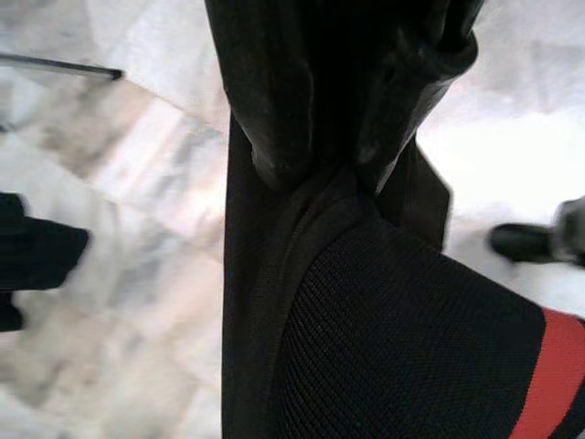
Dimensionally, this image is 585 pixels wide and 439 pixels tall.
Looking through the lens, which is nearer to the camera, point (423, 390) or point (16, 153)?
point (423, 390)

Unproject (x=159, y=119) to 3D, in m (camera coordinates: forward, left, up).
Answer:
(0.927, 0.342, 0.275)

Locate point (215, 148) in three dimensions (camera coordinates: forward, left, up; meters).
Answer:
(0.874, 0.187, 0.188)

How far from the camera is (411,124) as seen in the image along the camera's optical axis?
6.7 cm

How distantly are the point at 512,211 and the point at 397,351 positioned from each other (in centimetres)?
71.8

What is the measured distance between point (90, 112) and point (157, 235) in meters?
0.417

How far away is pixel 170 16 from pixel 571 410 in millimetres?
1123

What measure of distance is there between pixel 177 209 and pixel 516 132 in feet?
2.449

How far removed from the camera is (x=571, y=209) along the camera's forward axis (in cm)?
39.9

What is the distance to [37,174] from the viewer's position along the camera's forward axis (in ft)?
3.403

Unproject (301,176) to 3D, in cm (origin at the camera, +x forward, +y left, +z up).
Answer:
(8.1, -0.2, 1.1)

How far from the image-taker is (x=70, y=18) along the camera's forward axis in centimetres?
105.5

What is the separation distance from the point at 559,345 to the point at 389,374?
1.83 inches

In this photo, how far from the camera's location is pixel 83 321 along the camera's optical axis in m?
0.939

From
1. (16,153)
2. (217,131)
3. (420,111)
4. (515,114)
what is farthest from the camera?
(16,153)

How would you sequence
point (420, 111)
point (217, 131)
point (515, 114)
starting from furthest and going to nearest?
point (217, 131) > point (515, 114) > point (420, 111)

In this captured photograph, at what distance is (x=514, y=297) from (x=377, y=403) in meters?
0.047

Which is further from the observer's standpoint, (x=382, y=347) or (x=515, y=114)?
(x=515, y=114)

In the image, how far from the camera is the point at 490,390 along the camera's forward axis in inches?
2.88

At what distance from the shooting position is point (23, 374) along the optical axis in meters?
0.979

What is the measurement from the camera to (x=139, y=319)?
0.895m

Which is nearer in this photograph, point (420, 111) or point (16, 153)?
point (420, 111)

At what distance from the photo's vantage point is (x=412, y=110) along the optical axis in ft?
0.207
